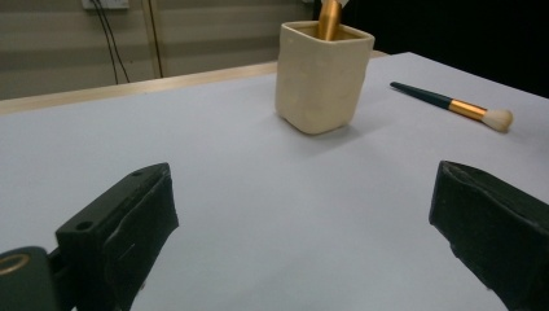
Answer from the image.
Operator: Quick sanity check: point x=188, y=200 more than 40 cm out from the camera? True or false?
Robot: False
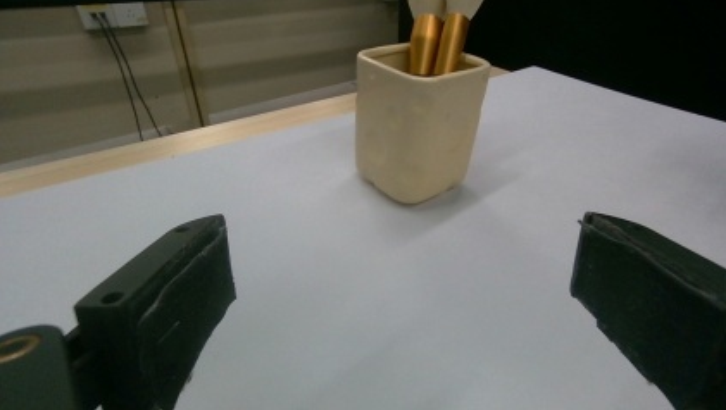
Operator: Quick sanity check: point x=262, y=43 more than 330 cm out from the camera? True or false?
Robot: False
